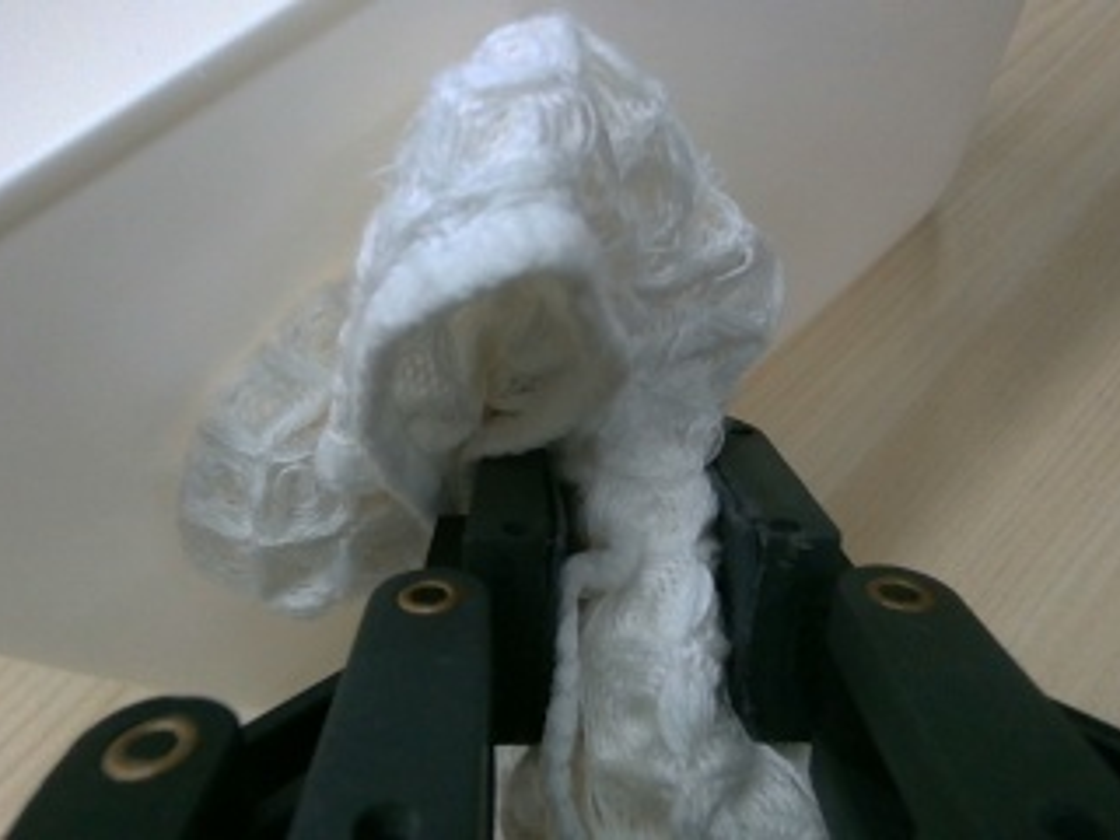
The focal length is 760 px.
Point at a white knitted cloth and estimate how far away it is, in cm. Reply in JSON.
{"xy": [547, 320], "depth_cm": 7.9}
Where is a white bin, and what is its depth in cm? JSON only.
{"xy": [85, 358], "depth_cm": 7.7}
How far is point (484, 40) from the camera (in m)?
0.082
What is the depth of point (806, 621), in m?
0.075
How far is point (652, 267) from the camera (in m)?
0.083
